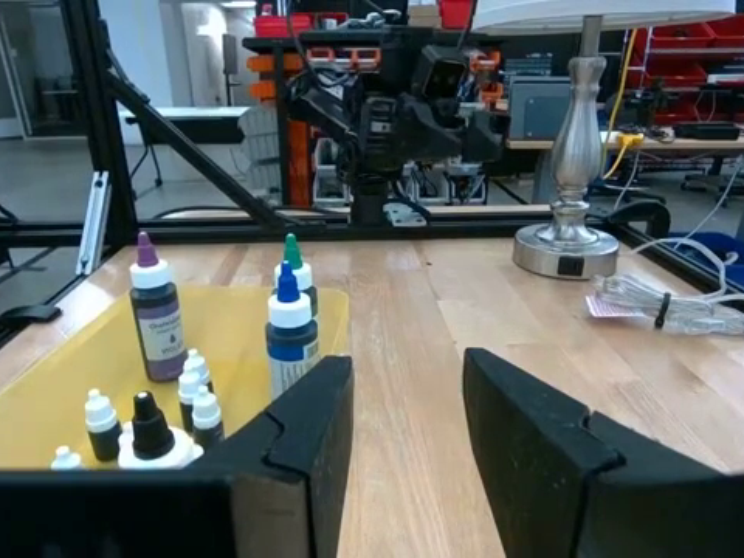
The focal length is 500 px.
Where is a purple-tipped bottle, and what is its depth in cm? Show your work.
Location: (152, 293)
Opposite edges: (144, 232), (167, 381)
Apparent size = √((167 - 144)² + (381 - 232)²) = 151 px
True size ≈ 11.8 cm
Depth = focal length × true size / apparent size = 500 × 11.8 / 151 = 39.1 cm
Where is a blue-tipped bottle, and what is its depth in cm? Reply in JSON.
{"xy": [290, 330], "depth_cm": 27.9}
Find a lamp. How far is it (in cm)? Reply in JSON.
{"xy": [563, 250], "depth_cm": 59.3}
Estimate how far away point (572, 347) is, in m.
0.450
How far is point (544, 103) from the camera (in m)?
2.147
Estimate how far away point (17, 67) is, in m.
4.638
